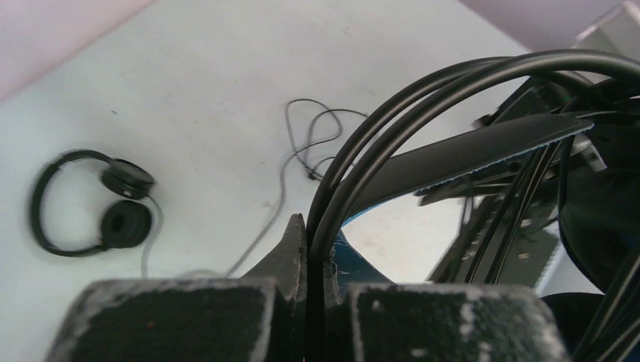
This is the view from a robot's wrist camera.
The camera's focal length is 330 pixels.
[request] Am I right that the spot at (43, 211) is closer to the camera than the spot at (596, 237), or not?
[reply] no
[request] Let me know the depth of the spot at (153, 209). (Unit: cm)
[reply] 49.8 centimetres
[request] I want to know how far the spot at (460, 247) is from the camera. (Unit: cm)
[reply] 53.2 centimetres
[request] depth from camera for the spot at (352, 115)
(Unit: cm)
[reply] 58.6 centimetres
